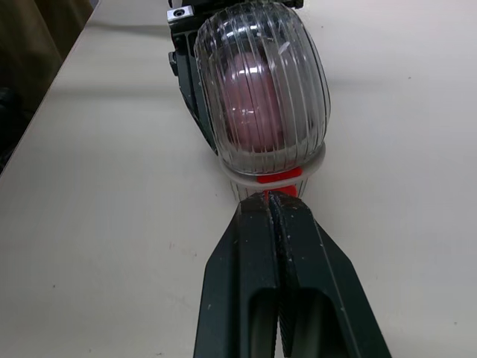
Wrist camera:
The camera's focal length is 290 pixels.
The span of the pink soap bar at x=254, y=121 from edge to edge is 1.9 centimetres.
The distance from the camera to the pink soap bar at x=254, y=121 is 10.8 centimetres.
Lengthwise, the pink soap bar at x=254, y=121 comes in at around 3.6 centimetres.
